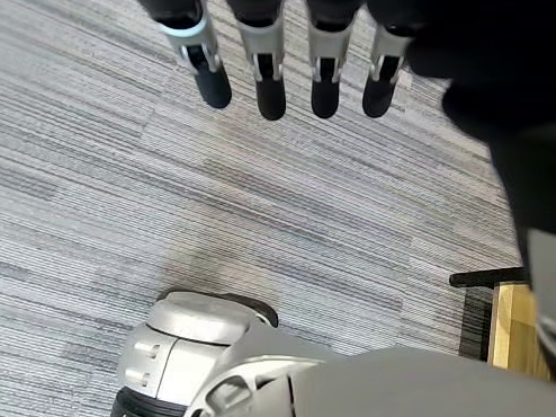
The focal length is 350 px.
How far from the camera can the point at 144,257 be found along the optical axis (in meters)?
0.596

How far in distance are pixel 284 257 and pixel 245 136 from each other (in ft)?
0.810

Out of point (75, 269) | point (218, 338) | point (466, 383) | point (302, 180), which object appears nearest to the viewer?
point (466, 383)

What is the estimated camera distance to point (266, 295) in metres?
0.624

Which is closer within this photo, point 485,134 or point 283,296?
point 485,134

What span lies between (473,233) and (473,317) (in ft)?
0.612

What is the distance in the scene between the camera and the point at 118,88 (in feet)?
2.184

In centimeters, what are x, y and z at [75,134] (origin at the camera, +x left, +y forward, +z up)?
(33.5, 62.7, 12.2)

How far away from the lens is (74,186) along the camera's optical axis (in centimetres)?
60.3

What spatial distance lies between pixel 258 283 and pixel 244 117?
0.325 m

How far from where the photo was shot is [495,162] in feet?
0.197

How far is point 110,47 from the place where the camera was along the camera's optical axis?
0.683 meters

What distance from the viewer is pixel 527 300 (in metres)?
0.637

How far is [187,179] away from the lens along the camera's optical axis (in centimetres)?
64.8

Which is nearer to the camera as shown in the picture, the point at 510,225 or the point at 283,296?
the point at 283,296

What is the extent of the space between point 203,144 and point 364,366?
0.622 m

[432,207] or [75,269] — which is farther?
[432,207]

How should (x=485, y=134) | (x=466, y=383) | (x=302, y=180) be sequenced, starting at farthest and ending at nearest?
(x=302, y=180) > (x=466, y=383) > (x=485, y=134)

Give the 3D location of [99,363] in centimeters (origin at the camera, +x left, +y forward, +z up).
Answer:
(26.4, 54.2, -23.1)

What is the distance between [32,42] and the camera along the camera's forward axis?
652 mm

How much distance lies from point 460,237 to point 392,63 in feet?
2.417

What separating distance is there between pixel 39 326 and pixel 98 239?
0.474ft

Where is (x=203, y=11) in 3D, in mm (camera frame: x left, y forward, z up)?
(22, 112, 60)
